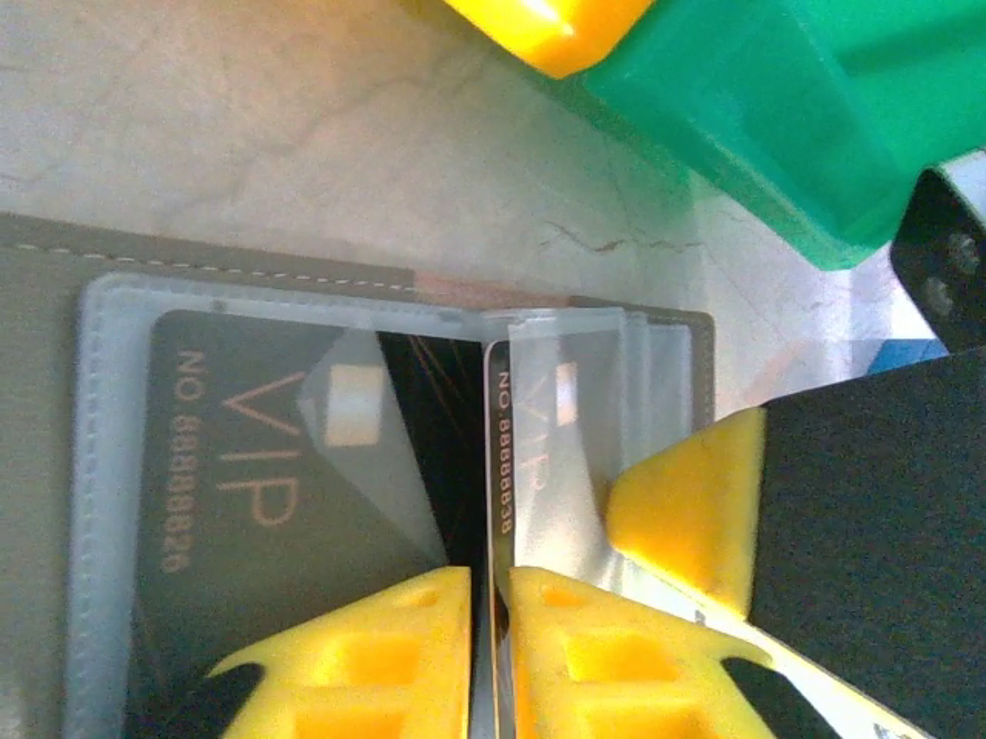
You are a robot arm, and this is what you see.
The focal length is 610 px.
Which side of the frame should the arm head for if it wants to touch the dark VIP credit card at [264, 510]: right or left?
Left
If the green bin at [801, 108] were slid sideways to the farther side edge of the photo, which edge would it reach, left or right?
Left
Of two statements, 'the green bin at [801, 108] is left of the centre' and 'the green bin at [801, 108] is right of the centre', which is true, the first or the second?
The second
